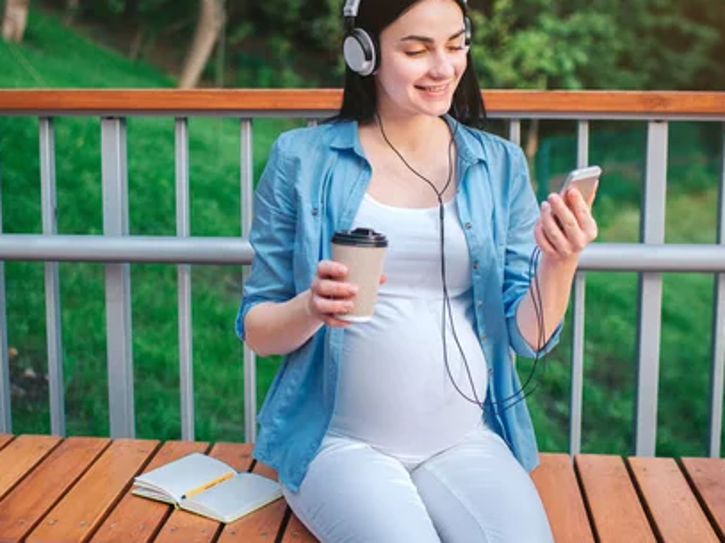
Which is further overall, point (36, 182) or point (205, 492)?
point (36, 182)

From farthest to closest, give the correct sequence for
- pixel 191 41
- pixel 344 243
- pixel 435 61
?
pixel 191 41, pixel 435 61, pixel 344 243

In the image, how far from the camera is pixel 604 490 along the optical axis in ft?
6.86

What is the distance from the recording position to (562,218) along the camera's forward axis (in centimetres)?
165

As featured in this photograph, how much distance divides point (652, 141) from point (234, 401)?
3.84 meters

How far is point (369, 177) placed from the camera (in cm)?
193

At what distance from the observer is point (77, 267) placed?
6.54 meters

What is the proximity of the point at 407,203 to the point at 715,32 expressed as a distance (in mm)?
13836

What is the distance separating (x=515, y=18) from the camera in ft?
40.7

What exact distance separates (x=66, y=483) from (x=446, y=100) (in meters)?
1.09

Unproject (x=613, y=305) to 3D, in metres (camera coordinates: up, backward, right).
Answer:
(-0.29, -8.59, 2.12)

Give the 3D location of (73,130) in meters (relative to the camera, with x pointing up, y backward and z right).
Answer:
(1.11, -8.13, -2.28)

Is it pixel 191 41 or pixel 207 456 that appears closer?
pixel 207 456

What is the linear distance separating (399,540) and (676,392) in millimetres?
5909

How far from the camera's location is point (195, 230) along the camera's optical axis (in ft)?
25.5

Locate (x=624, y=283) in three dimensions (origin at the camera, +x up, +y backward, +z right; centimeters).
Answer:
(-11, -918, 236)

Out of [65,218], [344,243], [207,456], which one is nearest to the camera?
[344,243]

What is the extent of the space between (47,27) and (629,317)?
747cm

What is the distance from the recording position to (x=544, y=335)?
74.7 inches

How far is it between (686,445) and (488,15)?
29.4ft

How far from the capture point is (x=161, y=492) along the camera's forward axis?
204 centimetres

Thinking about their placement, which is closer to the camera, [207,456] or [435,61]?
[435,61]

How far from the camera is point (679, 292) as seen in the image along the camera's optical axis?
9617 millimetres
